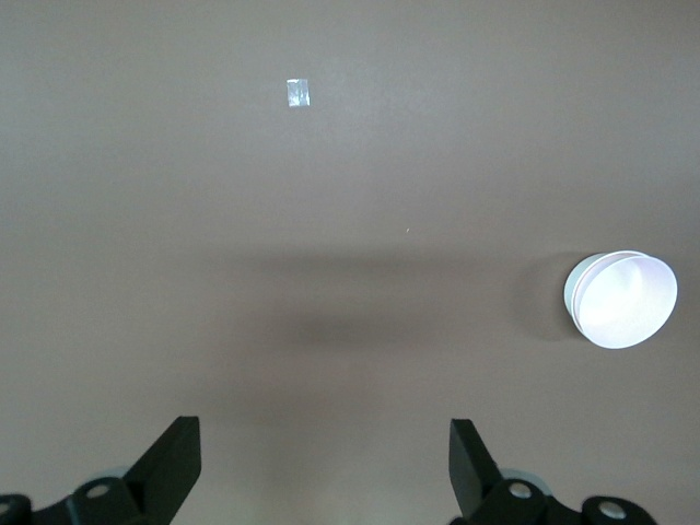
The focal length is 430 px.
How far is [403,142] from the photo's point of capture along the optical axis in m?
0.51

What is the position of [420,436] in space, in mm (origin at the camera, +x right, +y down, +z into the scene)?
(96, 242, 603)

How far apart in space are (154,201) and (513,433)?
1.899 feet

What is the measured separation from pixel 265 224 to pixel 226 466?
36.4cm

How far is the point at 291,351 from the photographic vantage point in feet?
1.88

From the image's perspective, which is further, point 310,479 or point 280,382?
point 310,479

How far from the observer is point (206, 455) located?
61.4 centimetres

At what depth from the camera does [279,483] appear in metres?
0.62

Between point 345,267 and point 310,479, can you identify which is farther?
point 310,479

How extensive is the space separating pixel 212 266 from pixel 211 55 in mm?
251

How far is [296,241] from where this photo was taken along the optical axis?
0.54m

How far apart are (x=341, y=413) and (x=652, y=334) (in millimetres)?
436

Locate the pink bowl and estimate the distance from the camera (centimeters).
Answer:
(623, 305), 54.3 centimeters

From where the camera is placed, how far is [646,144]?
50.7 cm

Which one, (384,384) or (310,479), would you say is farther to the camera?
(310,479)

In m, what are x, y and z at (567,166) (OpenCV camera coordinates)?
(0.261, -0.123, 0.514)

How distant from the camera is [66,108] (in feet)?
1.64

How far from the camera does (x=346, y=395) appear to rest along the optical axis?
588mm
